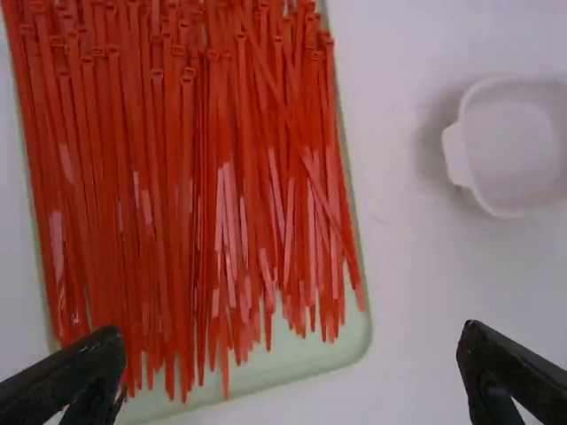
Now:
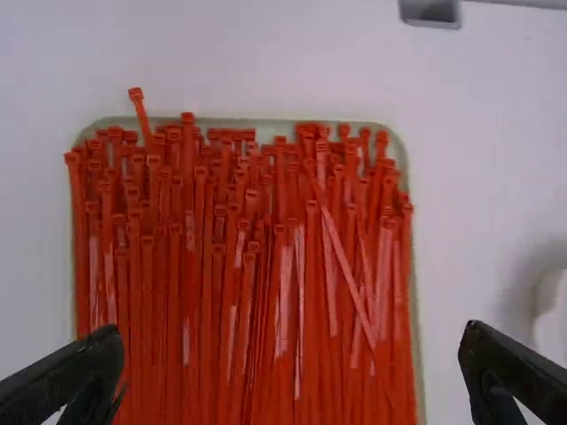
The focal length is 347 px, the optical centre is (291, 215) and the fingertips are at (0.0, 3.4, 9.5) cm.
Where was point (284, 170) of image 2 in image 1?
[214, 6]
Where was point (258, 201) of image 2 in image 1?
[190, 32]
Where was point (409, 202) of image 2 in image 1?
[330, 37]
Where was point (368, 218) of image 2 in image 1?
[295, 52]
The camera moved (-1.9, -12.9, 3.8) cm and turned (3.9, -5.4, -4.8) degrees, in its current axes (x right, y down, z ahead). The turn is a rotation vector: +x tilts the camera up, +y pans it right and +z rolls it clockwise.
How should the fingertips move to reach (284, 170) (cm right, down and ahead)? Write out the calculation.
Match in image 1: (214, 6)
Lens distortion: small
Corrected for the turn = (214, 6) rotated by (-3.9, 5.4, 4.8) degrees = (266, 35)
Shift in y = 35 - 170 = -135 px
Pixels from centre = 35 - 215 = -180 px
Depth = (focal length × move down - pixels from centre × move ahead) / shift = (347 × (-12.9) - (-180) × 3.8) / (-135) = (-4476.3 - (-684)) / (-135) = -3792.3 / (-135) = 28.1 cm
Right of the camera = (x - centre x) × depth / focal length = (284 - 291) × 28.1 / 347 = -0.6 cm
Down from the camera = (y - centre y) × depth / focal length = (170 - 215) × 28.1 / 347 = -3.6 cm
Offset = (right, down, depth) - fingertips = (-0.6, -3.6, 28.1) - (0.0, 3.4, 9.5) = (-0.6, -7.0, 18.6) cm
Between the fingers? no
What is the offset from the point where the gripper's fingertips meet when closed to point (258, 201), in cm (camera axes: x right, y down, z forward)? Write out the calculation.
Match in image 1: (190, 32)
Lens distortion: small
Corrected for the turn = (190, 32) rotated by (-3.9, 5.4, 4.8) degrees = (241, 58)
Shift in y = 58 - 201 = -143 px
Pixels from centre = 58 - 215 = -157 px
Depth = (focal length × move down - pixels from centre × move ahead) / shift = (347 × (-12.9) - (-157) × 3.8) / (-143) = (-4476.3 - (-596.6)) / (-143) = -3879.7 / (-143) = 27.1 cm
Right of the camera = (x - centre x) × depth / focal length = (258 - 291) × 27.1 / 347 = -2.6 cm
Down from the camera = (y - centre y) × depth / focal length = (201 - 215) × 27.1 / 347 = -1.1 cm
Offset = (right, down, depth) - fingertips = (-2.6, -1.1, 27.1) - (0.0, 3.4, 9.5) = (-2.6, -4.5, 17.6) cm
Between the fingers? no
